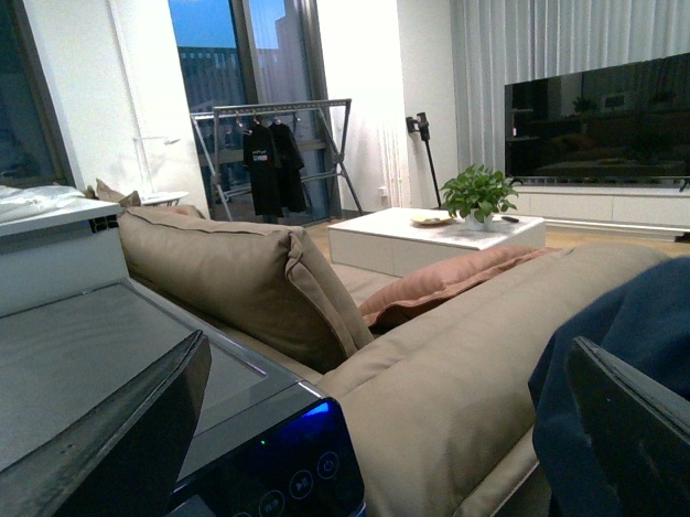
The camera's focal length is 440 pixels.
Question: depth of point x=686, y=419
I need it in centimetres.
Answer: about 7.1 centimetres

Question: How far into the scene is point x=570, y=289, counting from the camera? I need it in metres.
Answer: about 0.716 metres

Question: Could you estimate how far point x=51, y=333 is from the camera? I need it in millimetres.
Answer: about 476 millimetres

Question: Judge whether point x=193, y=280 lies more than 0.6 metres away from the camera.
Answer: yes

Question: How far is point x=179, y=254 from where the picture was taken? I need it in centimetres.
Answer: about 81.2 centimetres

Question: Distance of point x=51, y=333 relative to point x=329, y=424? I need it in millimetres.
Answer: about 365 millimetres

